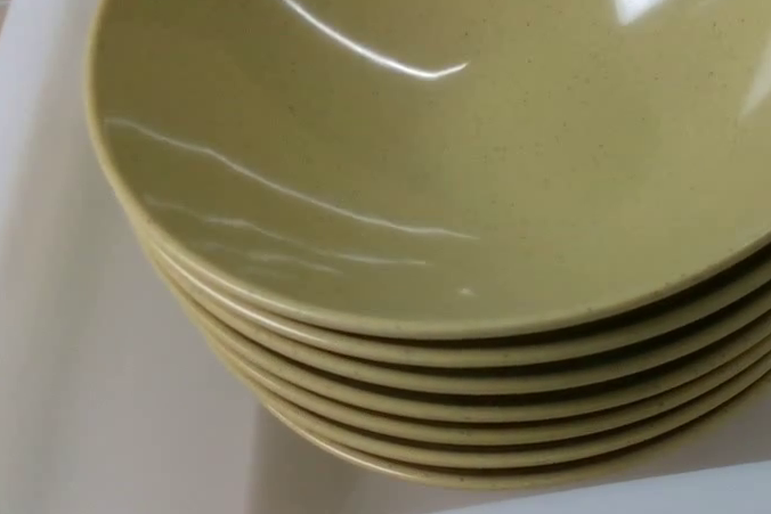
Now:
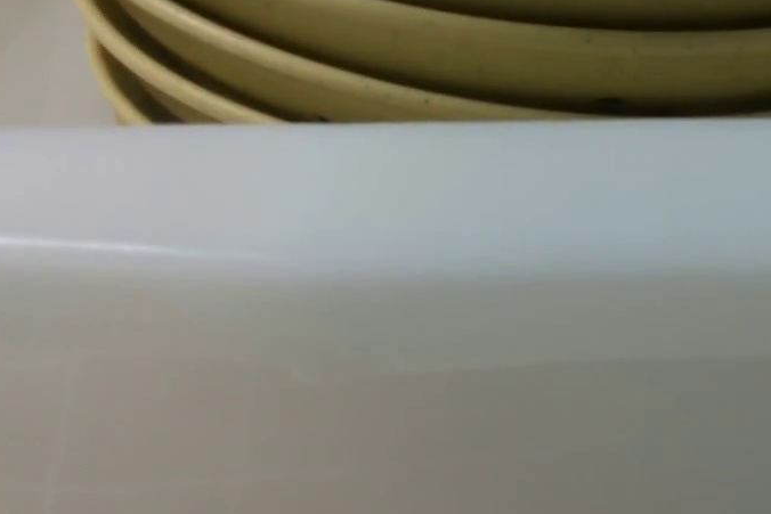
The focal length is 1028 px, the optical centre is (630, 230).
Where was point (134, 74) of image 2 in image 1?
[243, 370]
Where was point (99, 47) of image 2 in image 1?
[207, 342]
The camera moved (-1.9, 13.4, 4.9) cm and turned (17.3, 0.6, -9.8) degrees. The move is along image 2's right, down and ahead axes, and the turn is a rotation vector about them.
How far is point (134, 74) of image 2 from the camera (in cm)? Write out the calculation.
In image 1: (243, 370)
Lens distortion: small
With the camera's turn undone = (243, 370) rotated by (-17.3, -0.6, 9.8) degrees = (150, 632)
Shift in y = 632 − 74 = 558 px
Pixels from centre = 632 − 230 = 402 px
Depth = (focal length × move down − pixels from centre × move ahead) ÷ shift = (1028 × 13.4 − 402 × 4.9) ÷ 558 = (13775.2 − 1969.8) ÷ 558 = 11805.4 ÷ 558 = 21.2 cm
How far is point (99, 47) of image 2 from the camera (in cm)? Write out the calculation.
In image 1: (207, 342)
Lens distortion: small
With the camera's turn undone = (207, 342) rotated by (-17.3, -0.6, 9.8) degrees = (122, 593)
Shift in y = 593 − 47 = 546 px
Pixels from centre = 593 − 230 = 363 px
Depth = (focal length × move down − pixels from centre × move ahead) ÷ shift = (1028 × 13.4 − 363 × 4.9) ÷ 546 = (13775.2 − 1778.7) ÷ 546 = 11996.5 ÷ 546 = 22.0 cm
